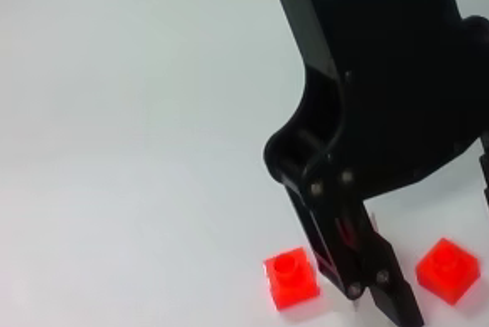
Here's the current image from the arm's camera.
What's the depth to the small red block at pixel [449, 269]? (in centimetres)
33.7
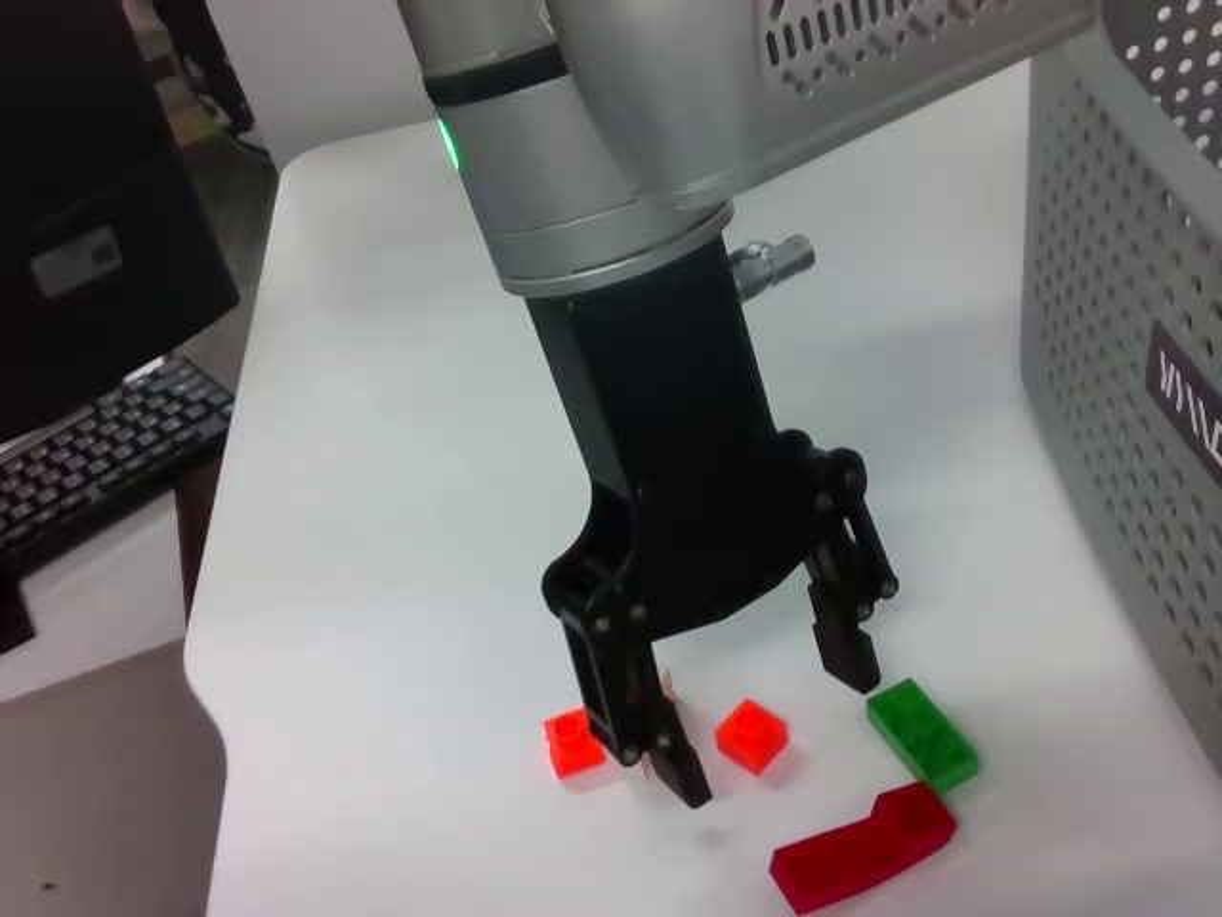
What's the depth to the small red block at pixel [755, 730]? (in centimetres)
34.0
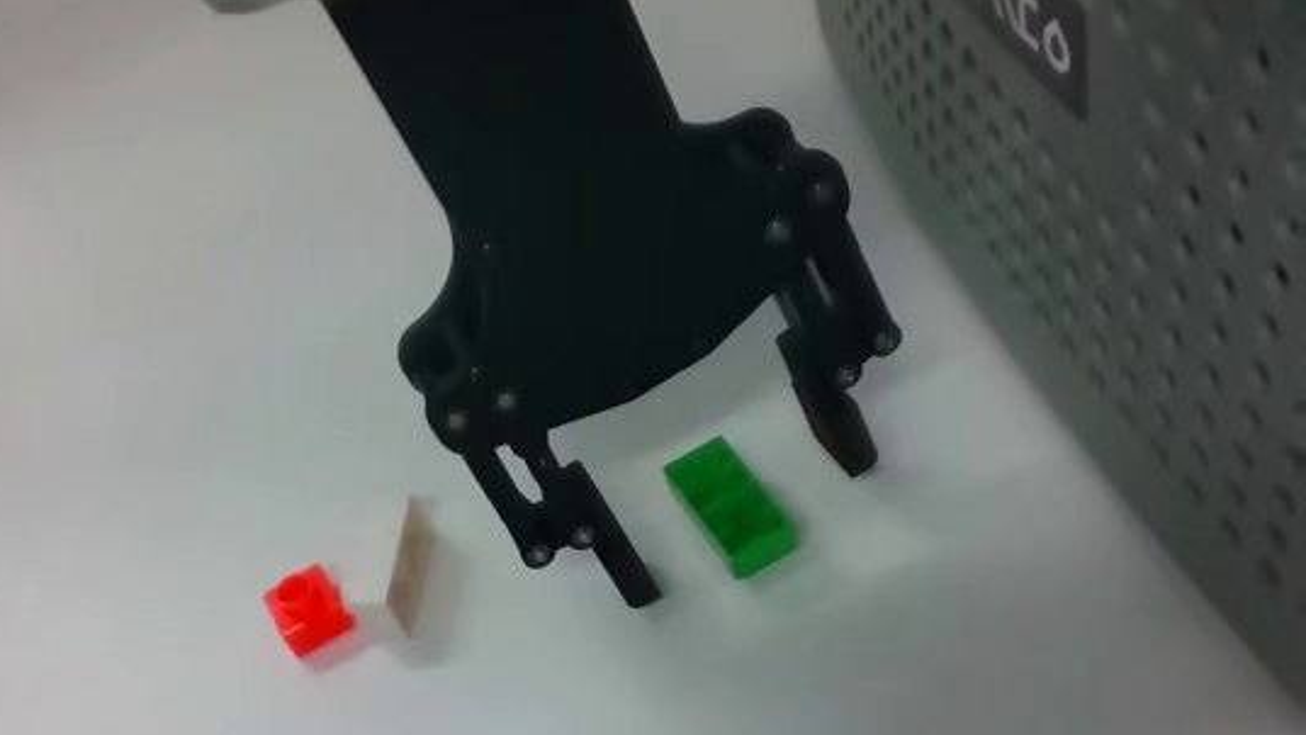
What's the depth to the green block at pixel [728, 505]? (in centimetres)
32.0
